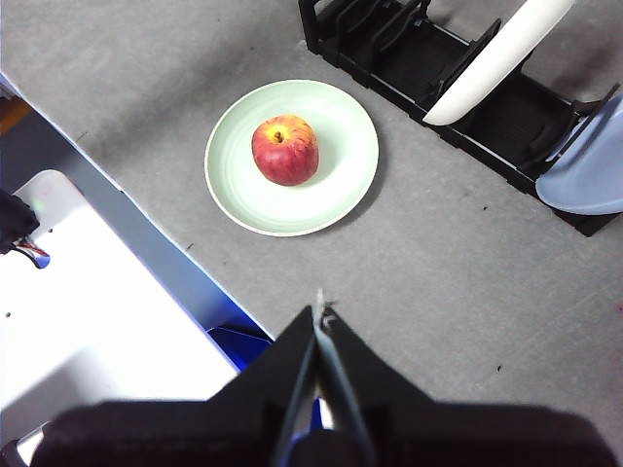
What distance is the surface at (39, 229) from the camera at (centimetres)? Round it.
52

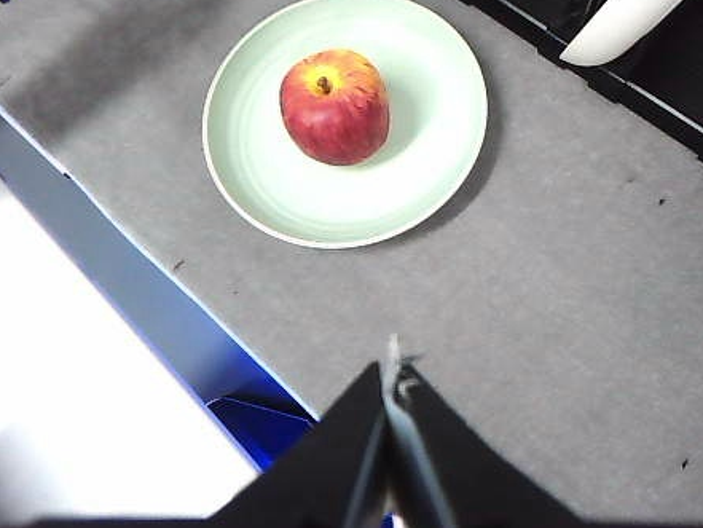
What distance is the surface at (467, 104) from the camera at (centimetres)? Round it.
49

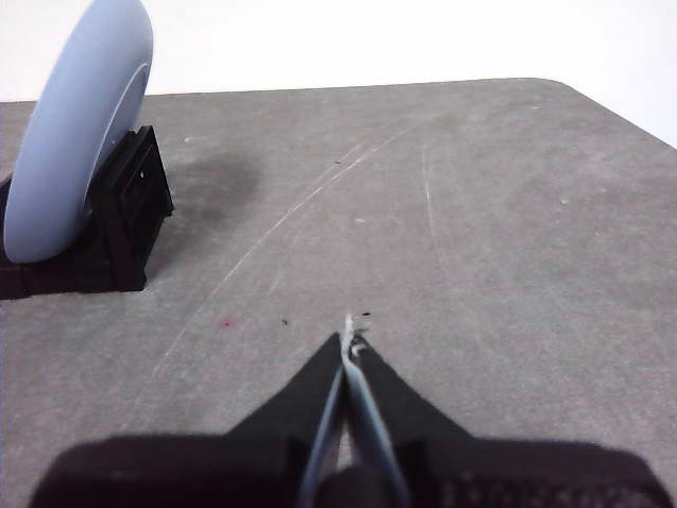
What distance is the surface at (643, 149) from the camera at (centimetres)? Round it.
51

